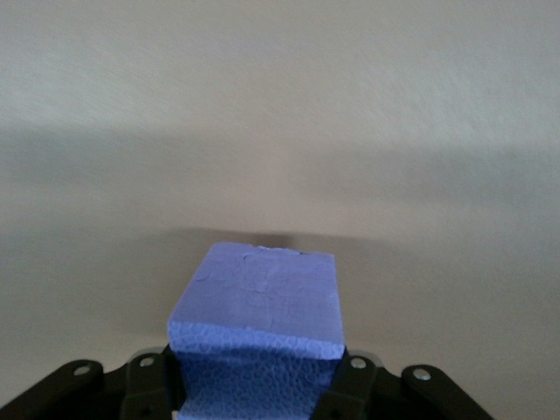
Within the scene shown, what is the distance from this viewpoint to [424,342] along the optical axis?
0.758 feet

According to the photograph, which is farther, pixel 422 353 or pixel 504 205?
pixel 422 353

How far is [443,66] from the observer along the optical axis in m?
0.19

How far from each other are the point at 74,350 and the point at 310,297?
18.8 cm

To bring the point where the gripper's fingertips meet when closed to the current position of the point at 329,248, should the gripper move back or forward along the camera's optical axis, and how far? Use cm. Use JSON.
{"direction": "forward", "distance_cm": 4.9}

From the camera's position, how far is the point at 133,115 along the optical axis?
0.629ft

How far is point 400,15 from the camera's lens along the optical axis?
18.2 centimetres

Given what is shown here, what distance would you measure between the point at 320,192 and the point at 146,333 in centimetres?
14.9

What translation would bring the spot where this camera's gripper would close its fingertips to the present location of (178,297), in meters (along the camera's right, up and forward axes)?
(-0.058, 0.008, 0.055)

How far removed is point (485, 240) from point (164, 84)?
0.21m

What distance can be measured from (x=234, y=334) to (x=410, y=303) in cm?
15.0

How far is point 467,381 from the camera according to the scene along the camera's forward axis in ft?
0.79

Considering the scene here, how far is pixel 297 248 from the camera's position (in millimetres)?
213

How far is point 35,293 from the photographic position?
0.712ft

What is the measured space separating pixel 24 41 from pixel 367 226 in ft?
0.72

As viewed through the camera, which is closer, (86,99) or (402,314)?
(86,99)

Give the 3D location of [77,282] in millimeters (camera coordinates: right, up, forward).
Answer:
(-132, -44, 215)

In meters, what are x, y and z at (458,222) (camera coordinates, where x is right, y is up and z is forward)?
(0.109, -0.006, 0.211)

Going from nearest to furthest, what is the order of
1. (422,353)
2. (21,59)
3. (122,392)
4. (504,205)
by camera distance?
(122,392), (21,59), (504,205), (422,353)

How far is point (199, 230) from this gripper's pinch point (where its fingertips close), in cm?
8.0

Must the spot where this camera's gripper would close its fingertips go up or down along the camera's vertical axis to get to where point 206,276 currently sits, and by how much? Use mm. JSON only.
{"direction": "up", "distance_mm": 37}

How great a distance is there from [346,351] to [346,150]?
0.12m

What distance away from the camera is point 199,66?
7.33 inches

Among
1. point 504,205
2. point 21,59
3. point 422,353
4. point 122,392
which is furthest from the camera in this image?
point 422,353

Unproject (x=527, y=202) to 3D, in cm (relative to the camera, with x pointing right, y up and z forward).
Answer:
(15.1, 0.7, 20.8)

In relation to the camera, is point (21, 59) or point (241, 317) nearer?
point (241, 317)

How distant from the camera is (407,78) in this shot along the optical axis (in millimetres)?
189
